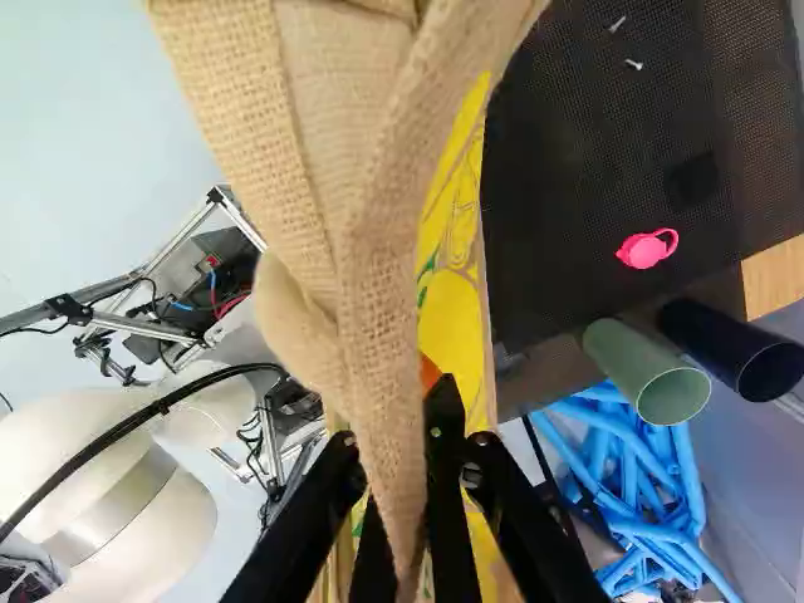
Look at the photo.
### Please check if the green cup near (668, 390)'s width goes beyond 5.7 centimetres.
Yes.

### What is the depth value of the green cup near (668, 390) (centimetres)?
39.8

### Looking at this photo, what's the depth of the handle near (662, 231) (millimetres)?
454

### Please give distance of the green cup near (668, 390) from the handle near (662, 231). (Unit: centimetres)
23.9

